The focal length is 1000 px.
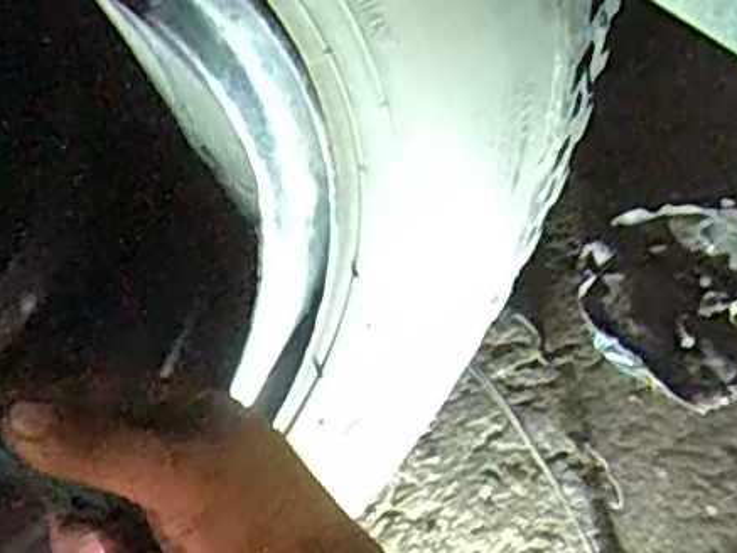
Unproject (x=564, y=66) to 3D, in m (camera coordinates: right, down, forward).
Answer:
(0.070, -0.076, 0.359)

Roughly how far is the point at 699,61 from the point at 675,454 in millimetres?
322

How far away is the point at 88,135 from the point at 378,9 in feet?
0.575

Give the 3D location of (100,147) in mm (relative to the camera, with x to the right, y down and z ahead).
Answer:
(-110, -53, 411)

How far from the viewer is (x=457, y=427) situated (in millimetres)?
776

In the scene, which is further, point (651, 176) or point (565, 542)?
point (651, 176)

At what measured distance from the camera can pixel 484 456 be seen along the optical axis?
0.759 m

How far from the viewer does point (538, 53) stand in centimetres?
33.6

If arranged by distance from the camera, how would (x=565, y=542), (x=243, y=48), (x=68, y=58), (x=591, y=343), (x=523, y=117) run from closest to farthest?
(x=243, y=48) → (x=523, y=117) → (x=68, y=58) → (x=565, y=542) → (x=591, y=343)

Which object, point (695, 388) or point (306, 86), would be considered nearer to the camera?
point (306, 86)

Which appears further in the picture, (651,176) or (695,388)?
(651,176)

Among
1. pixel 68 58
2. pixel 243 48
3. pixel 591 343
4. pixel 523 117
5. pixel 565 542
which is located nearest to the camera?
pixel 243 48

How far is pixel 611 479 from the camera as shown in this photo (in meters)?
0.752

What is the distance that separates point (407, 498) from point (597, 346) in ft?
0.667

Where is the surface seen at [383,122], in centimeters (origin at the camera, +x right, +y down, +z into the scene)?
(0.5, -5.1, 32.8)

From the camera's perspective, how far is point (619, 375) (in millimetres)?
798

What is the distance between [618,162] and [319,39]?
24.33 inches

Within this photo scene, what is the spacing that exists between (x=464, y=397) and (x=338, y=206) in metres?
0.447

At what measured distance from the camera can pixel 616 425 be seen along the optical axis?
0.777 meters

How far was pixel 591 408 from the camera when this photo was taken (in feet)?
2.578

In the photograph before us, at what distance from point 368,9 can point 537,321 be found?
58.0 centimetres

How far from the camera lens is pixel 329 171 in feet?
1.127

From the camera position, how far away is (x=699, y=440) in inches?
30.23
